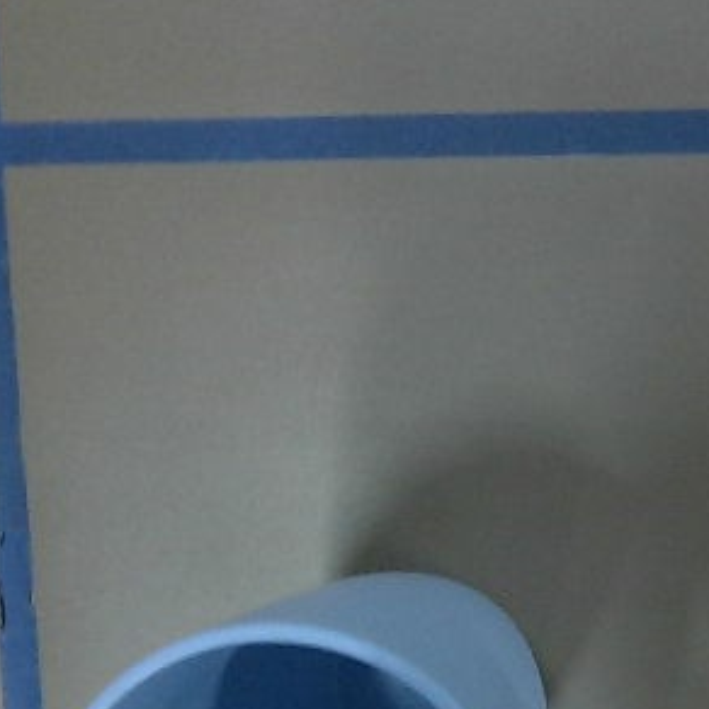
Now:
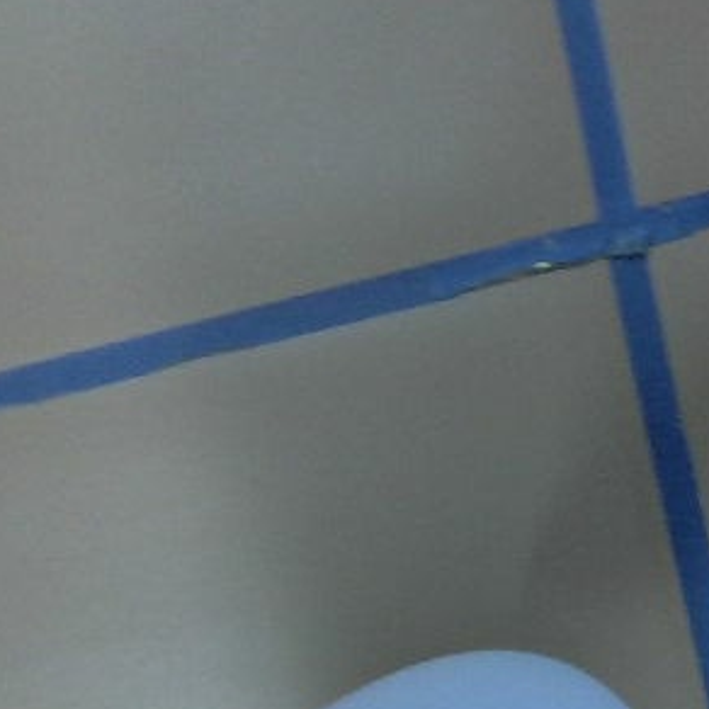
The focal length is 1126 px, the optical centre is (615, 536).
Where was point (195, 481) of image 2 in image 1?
out of view
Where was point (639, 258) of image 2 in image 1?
out of view
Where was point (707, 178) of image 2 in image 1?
out of view
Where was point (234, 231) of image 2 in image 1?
out of view
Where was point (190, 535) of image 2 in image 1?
out of view
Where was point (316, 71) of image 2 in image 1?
out of view
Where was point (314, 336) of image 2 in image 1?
out of view
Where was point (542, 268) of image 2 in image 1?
out of view
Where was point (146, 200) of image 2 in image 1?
out of view
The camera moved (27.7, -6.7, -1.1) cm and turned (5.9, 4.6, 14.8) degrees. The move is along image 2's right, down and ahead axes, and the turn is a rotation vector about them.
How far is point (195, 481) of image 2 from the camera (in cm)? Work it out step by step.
In image 1: out of view, so can't triangulate
Estimated depth ≈ 28.1 cm
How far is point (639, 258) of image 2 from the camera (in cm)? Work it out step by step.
In image 1: out of view, so can't triangulate
Estimated depth ≈ 28.3 cm
